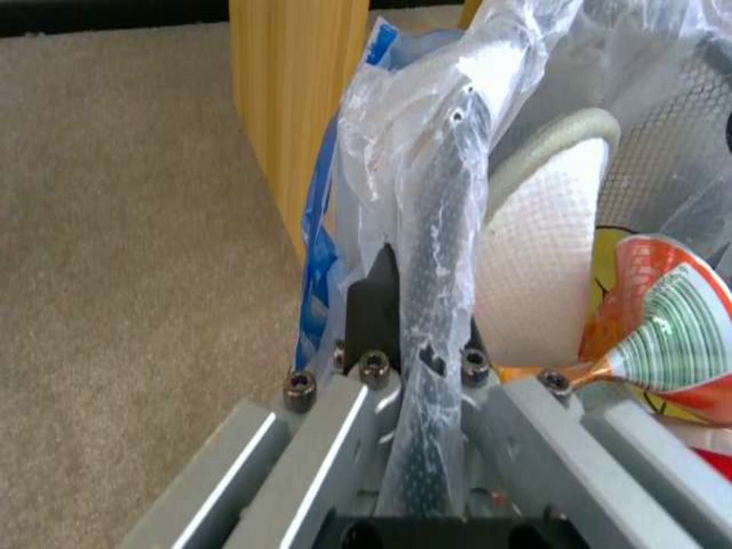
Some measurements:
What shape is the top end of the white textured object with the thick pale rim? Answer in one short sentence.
Its top end is rounded, like an arch.
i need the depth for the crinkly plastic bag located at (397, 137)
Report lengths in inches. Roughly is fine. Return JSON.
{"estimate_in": 5}
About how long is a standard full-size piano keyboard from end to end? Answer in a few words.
About 1.2 meters (4 feet)
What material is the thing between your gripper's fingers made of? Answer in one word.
Plastic
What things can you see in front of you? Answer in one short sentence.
I can see clear plastic, a white textured object with a pale rim, colorful wrappers, something blue, a wooden panel and a beige carpet.
